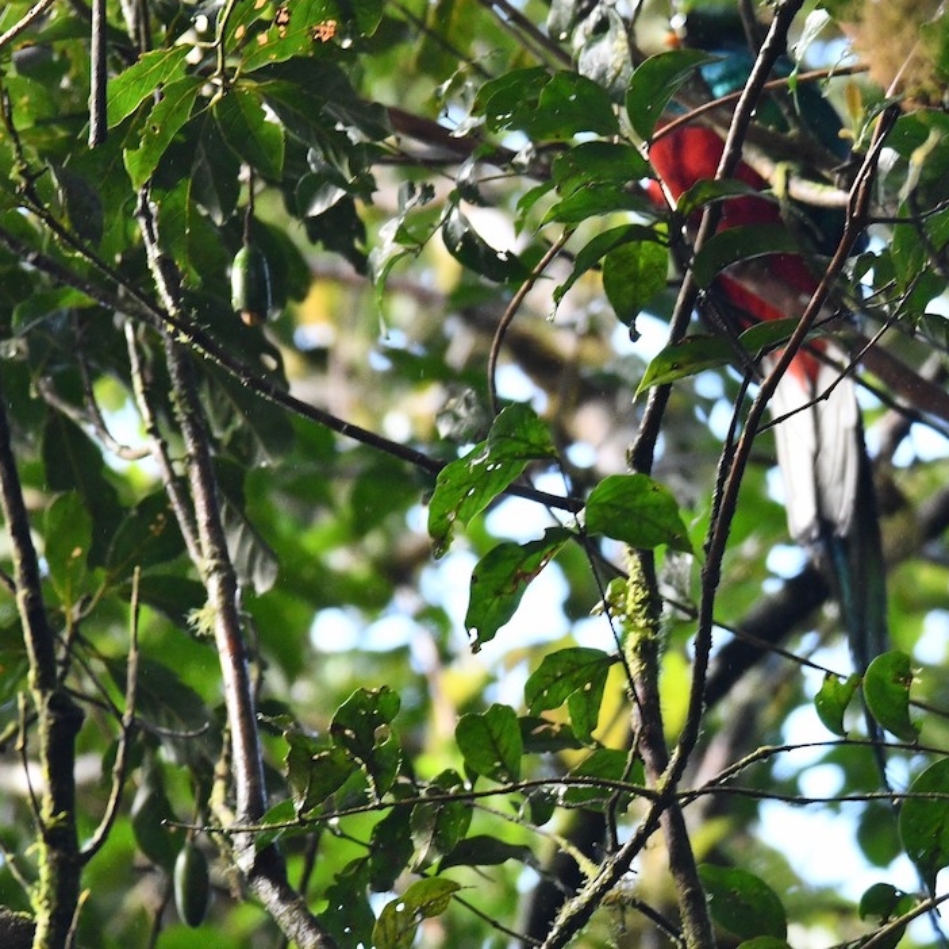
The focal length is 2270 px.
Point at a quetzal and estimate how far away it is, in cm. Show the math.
Position in the image: (810, 376)
Edge pixels: (703, 25), (873, 657)
Size in the image = √((873 − 703)² + (657 − 25)²) = 654 px
True size ≈ 43.6 cm
Distance from the camera = focal length × true size ÷ size in the image = 2270 × 43.6 ÷ 654 = 151.3 cm
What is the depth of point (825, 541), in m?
1.496
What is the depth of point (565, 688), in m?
0.998
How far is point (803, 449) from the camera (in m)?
1.532
